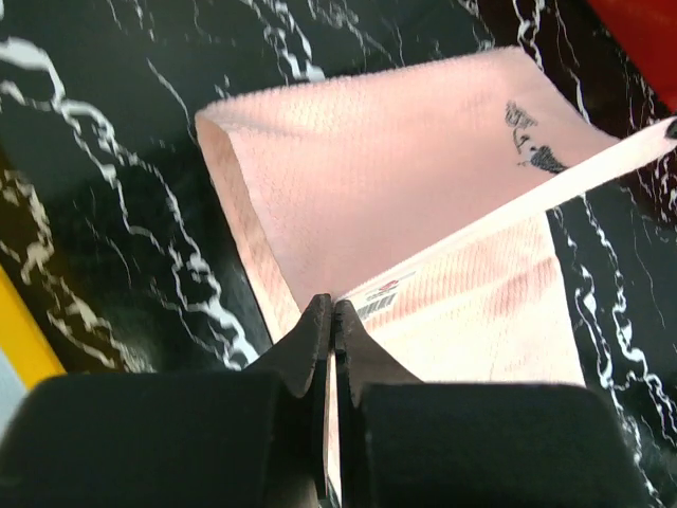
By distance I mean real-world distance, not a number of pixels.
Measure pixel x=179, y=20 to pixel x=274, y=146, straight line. 9.3 cm
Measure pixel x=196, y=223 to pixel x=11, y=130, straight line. 10.2 cm
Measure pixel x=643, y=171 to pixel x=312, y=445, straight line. 47.0 cm
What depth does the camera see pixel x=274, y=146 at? 24.1 cm
